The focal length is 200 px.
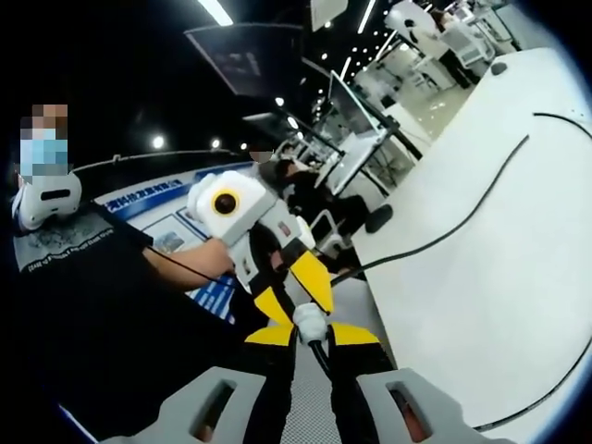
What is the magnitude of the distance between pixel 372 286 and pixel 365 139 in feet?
1.792

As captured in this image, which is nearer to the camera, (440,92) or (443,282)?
(443,282)

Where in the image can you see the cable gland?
[309,322]

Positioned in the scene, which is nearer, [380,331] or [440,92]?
[380,331]

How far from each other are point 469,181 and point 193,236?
1.821 metres

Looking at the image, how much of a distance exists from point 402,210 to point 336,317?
1.032 feet

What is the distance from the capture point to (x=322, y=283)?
15.2 centimetres

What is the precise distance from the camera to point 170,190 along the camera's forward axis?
1.637 meters

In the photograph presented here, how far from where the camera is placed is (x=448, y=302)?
205 mm

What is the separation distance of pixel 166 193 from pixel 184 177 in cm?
49.1

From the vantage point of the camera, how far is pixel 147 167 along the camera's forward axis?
5.254ft

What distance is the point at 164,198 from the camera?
1.568 meters

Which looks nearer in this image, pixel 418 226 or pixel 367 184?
pixel 418 226

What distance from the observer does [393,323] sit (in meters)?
0.269

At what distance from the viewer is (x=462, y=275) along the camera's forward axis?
0.207 metres

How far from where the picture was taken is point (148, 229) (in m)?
1.235

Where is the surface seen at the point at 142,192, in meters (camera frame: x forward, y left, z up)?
(1.404, 1.589, 0.365)

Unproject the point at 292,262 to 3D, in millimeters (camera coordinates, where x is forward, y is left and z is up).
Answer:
(161, 10, -27)
